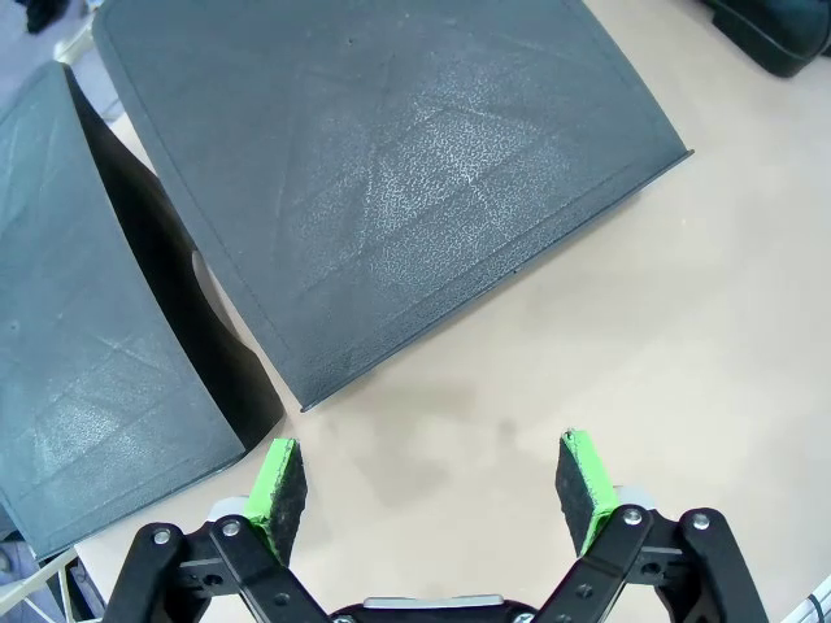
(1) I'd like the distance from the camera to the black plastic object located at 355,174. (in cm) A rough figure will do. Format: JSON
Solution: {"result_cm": 19}
